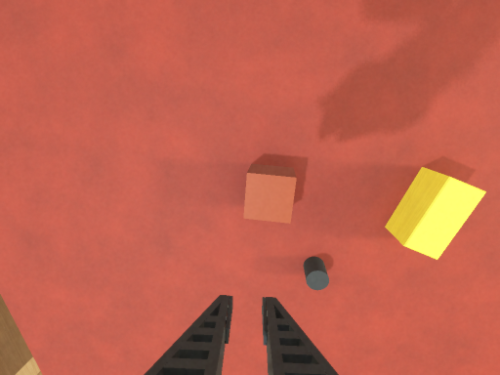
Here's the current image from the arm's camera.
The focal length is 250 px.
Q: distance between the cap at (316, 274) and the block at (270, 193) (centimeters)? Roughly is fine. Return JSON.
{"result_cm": 12}
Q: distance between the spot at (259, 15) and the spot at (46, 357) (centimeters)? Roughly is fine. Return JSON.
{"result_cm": 60}
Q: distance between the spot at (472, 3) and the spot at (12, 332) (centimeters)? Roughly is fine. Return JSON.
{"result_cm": 187}
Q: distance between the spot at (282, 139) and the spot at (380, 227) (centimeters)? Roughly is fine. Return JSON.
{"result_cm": 16}
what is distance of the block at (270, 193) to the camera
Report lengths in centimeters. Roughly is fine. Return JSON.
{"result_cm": 26}
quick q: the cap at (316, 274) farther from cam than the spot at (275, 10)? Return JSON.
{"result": true}
